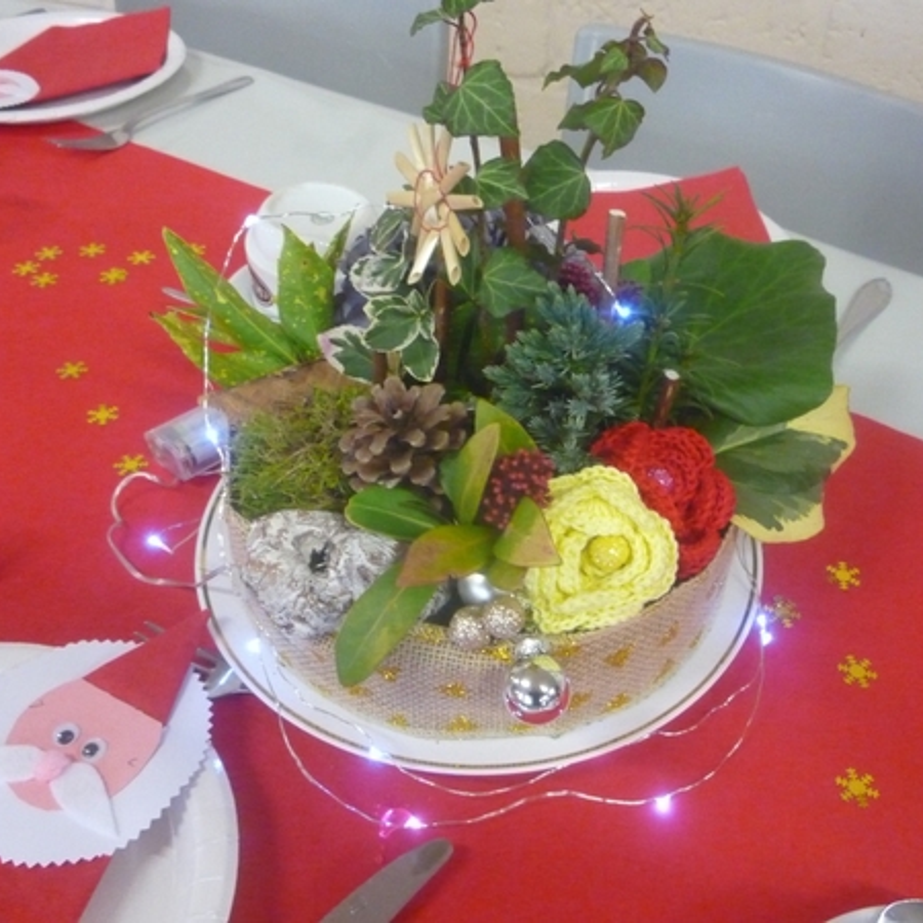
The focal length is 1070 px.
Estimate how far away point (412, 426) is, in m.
0.456
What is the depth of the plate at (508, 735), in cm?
54.6
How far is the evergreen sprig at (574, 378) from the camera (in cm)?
47.0
